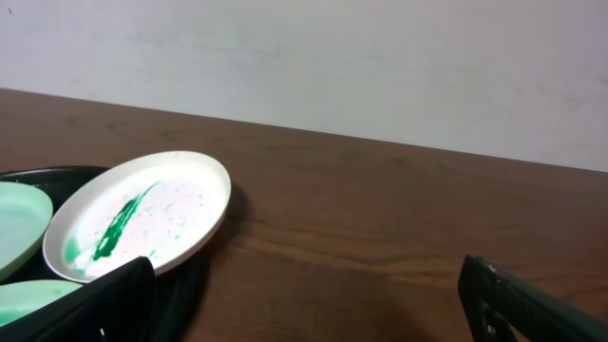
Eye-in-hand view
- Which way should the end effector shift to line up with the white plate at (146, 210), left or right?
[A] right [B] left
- B
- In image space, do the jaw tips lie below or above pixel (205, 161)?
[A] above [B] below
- B
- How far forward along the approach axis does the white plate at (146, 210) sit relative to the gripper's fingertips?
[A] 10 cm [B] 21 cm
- B
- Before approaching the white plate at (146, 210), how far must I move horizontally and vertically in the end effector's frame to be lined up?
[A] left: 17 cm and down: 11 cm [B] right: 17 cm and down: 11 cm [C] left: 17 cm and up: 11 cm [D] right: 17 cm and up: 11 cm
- A
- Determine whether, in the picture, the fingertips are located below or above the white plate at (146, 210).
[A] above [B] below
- B
